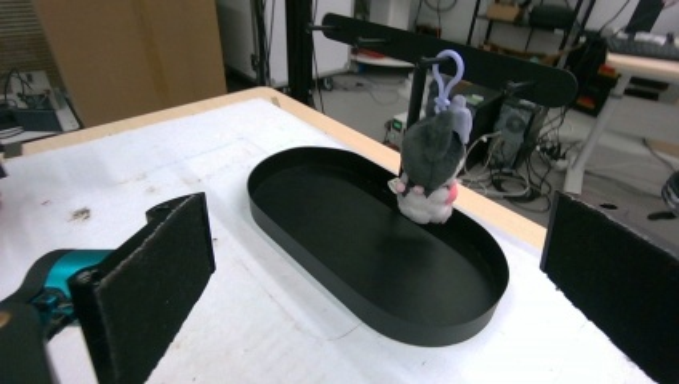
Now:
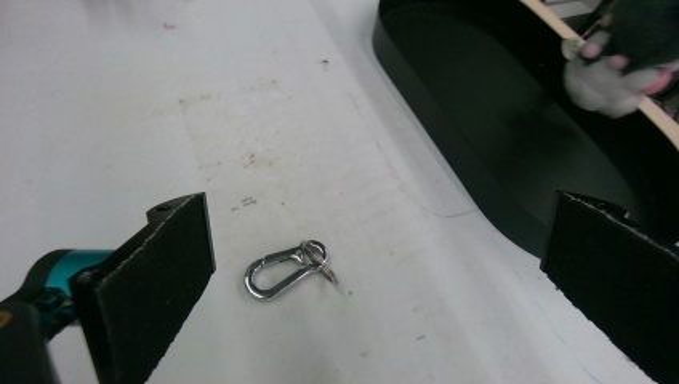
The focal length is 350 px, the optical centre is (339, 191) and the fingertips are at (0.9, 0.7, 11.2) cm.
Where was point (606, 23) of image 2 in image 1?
[403, 167]
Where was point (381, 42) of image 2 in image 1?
[256, 212]
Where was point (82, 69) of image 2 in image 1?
out of view
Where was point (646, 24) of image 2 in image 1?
[415, 167]
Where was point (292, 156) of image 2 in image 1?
[197, 331]
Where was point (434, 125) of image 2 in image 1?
[311, 267]
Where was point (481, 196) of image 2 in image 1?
[361, 312]
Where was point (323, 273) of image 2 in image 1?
out of view
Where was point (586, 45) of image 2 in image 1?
[398, 184]
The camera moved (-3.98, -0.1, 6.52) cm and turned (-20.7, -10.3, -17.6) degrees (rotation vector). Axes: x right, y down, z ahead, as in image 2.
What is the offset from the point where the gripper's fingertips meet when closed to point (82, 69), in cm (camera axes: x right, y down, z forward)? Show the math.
Match in image 1: out of view, so can't triangulate
Estimated depth ≈ 25.8 cm
Right of the camera ≈ -19.2 cm
Down from the camera ≈ -9.1 cm
From the fingertips = (right, down, depth) - fingertips = (-19.2, -9.1, 25.8) - (0.9, 0.7, 11.2) = (-20.1, -9.8, 14.6) cm
Between the fingers? no
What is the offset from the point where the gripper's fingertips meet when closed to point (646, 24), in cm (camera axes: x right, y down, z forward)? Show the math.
Match in image 1: (415, 167)
Lens distortion: small
With the camera's turn undone = (415, 167) rotated by (20.7, 10.3, 17.6) degrees = (519, 66)
Disparity in x = 519 - 646 = -127 px
Pixels from centre = 519 - 339 = 180 px
Depth = (focal length × move right - pixels from centre × move ahead) / disparity = (350 × (-3.98) - 180 × 6.52) / (-127) = (-1393 - 1173.6) / (-127) = -2566.6 / (-127) = 20.2 cm
Right of the camera ≈ 17.9 cm
Down from the camera ≈ -9.7 cm
From the fingertips = (right, down, depth) - fingertips = (17.9, -9.7, 20.2) - (0.9, 0.7, 11.2) = (17.0, -10.4, 9.0) cm
Between the fingers? no
